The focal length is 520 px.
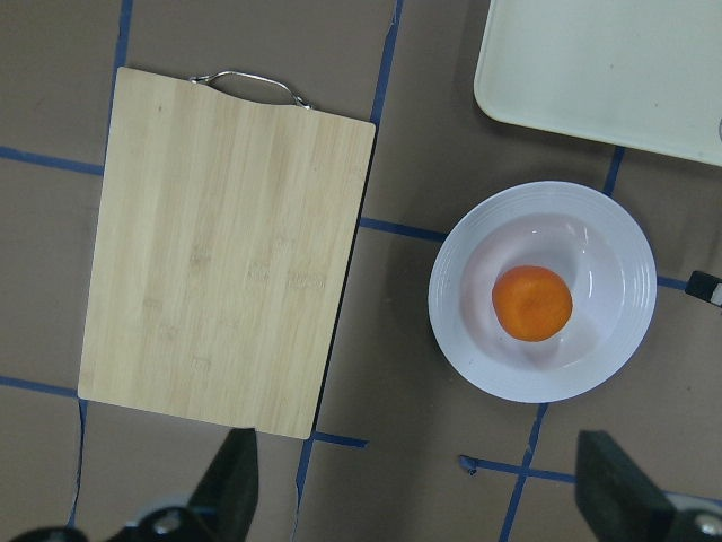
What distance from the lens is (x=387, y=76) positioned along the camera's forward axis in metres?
0.49

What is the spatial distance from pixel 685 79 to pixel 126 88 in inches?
20.61

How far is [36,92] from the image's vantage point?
1.594 feet

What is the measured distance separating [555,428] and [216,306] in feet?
1.27

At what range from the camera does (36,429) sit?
55.8 centimetres

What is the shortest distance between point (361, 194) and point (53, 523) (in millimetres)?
501

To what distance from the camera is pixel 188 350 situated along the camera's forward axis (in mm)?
531

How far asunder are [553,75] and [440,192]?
0.15 m

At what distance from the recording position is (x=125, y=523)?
1.912 feet

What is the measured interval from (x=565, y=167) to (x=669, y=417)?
302 millimetres

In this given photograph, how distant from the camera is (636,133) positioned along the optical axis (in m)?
0.51

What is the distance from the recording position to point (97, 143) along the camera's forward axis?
1.630 ft

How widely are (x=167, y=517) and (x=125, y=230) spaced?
45.4cm

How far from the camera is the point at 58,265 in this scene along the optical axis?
0.52 meters

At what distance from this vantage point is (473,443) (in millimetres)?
573

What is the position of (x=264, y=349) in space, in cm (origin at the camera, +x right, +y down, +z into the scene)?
(-10.1, 7.8, 53.3)

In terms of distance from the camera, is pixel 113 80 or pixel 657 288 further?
pixel 657 288

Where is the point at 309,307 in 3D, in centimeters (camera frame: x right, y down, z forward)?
(-5.5, 3.5, 52.6)

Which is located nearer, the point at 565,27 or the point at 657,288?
the point at 565,27

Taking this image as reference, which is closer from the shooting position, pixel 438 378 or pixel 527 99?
pixel 527 99

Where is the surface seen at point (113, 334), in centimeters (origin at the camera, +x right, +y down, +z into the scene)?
(-25.2, 6.2, 52.6)
